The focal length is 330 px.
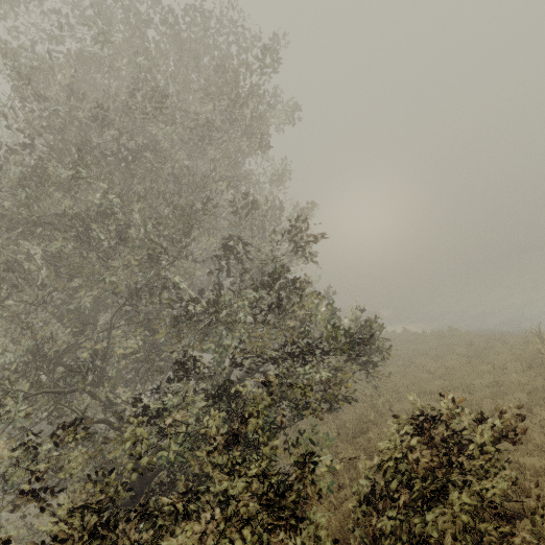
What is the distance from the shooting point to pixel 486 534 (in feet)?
20.7

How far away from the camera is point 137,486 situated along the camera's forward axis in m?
8.00

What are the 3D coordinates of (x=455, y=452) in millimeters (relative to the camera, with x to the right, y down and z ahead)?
(2956, 2941, 5524)

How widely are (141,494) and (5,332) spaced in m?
5.14

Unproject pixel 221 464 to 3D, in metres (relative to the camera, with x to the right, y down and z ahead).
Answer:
(-1.03, 3.85, 6.48)

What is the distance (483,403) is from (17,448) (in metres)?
13.4

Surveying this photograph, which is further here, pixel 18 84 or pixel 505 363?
pixel 505 363

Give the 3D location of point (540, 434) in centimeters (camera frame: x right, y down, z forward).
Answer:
(699, 429, 909)

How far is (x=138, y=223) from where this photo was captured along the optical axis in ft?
22.3

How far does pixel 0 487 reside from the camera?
5322mm

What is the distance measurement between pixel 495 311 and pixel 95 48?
29878 millimetres

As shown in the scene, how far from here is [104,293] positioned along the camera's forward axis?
939cm

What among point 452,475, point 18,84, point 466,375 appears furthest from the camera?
point 466,375

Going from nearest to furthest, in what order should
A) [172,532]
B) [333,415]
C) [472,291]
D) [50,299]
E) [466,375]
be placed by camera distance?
[172,532] < [50,299] < [333,415] < [466,375] < [472,291]

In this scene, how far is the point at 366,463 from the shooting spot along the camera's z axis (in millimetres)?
6962

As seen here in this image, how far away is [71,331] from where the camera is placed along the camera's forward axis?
7.69 metres

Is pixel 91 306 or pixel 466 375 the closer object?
pixel 91 306

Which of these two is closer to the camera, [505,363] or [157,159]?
[157,159]

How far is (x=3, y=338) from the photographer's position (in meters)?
7.04

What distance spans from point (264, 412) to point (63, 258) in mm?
5176

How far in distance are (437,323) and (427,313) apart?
22.5ft
